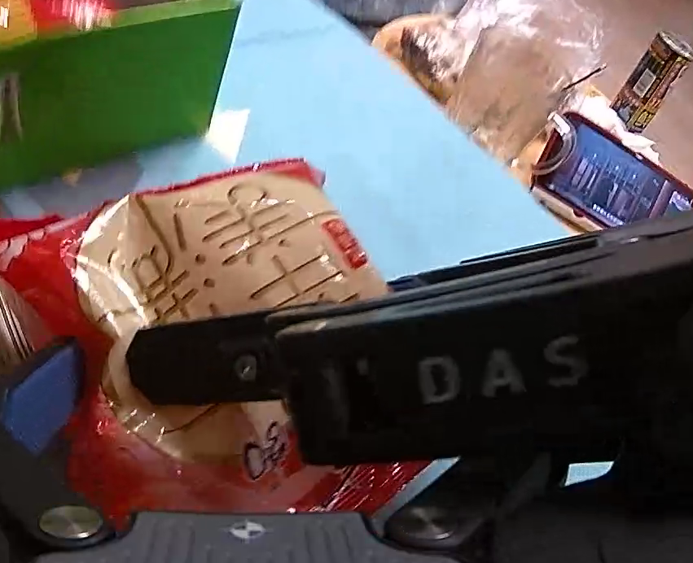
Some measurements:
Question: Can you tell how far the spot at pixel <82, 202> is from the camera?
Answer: That's 21.3 cm.

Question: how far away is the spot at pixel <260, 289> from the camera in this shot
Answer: Somewhere near 13.8 cm.

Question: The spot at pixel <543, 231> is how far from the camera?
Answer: Approximately 30.3 cm.

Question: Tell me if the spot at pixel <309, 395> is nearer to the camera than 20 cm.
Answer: yes

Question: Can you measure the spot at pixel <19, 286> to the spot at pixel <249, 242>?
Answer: My estimate is 5.9 cm.

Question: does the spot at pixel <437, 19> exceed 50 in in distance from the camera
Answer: no

